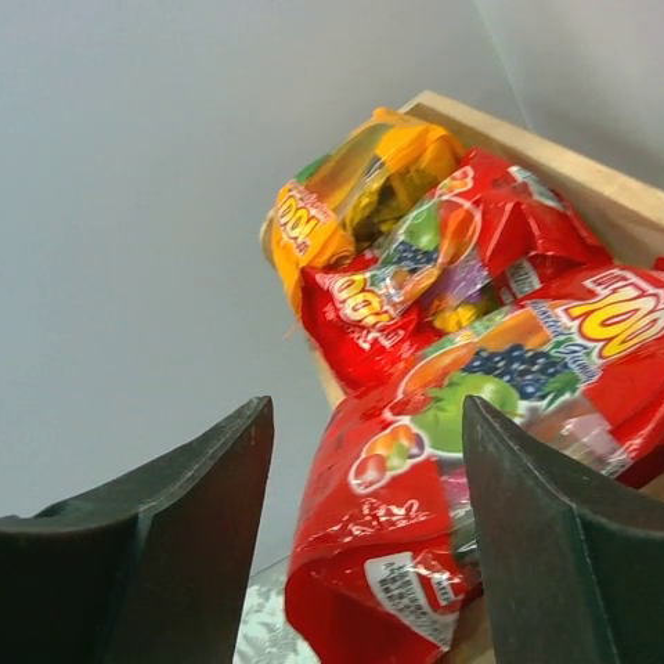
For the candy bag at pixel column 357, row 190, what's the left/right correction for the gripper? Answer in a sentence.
It's 0.9 cm left.

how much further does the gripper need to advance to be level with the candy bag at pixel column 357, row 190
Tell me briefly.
22.8 cm.

